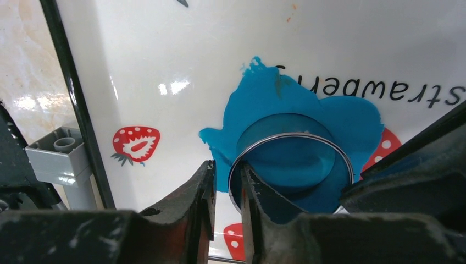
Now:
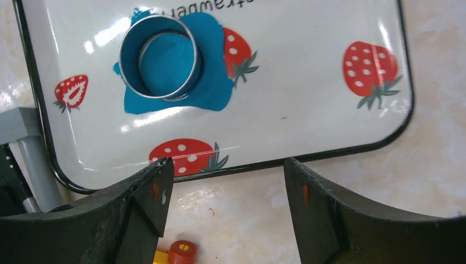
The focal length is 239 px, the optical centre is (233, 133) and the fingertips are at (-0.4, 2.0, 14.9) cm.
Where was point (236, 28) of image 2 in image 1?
[399, 136]
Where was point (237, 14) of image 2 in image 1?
[417, 116]
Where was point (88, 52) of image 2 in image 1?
[163, 100]
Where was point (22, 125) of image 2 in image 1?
[71, 175]
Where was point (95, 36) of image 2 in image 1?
[176, 83]
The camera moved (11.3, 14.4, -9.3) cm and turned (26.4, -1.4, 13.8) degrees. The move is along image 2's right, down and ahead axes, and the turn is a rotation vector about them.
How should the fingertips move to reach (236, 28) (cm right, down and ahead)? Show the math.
In image 1: (399, 136)
Lens distortion: small
Corrected for the turn = (399, 136) rotated by (-26.4, 1.4, -13.8) degrees = (431, 208)
Disparity in x = 431 - 236 = 195 px
Pixels from centre = 431 - 233 = 198 px
Depth = (focal length * move right - pixels from centre * move ahead) / disparity = (239 * 11.3 - 198 * (-9.3)) / 195 = (2700.7 - (-1841.4)) / 195 = 4542.1 / 195 = 23.3 cm
Right of the camera = (x - centre x) * depth / focal length = (236 - 233) * 23.3 / 239 = 0.3 cm
Down from the camera = (y - centre y) * depth / focal length = (28 - 133) * 23.3 / 239 = -10.2 cm
Offset = (right, down, depth) - fingertips = (0.3, -10.2, 23.3) - (-0.4, 2.0, 14.9) = (0.7, -12.2, 8.4) cm
Would closing now pinch that exact spot? no
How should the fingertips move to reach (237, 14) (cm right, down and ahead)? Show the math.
In image 1: (417, 116)
Lens distortion: small
Corrected for the turn = (417, 116) rotated by (-26.4, 1.4, -13.8) degrees = (436, 182)
Disparity in x = 436 - 237 = 199 px
Pixels from centre = 436 - 233 = 203 px
Depth = (focal length * move right - pixels from centre * move ahead) / disparity = (239 * 11.3 - 203 * (-9.3)) / 199 = (2700.7 - (-1887.9)) / 199 = 4588.6 / 199 = 23.1 cm
Right of the camera = (x - centre x) * depth / focal length = (237 - 233) * 23.1 / 239 = 0.4 cm
Down from the camera = (y - centre y) * depth / focal length = (14 - 133) * 23.1 / 239 = -11.5 cm
Offset = (right, down, depth) - fingertips = (0.4, -11.5, 23.1) - (-0.4, 2.0, 14.9) = (0.8, -13.5, 8.2) cm
Would closing now pinch that exact spot? no
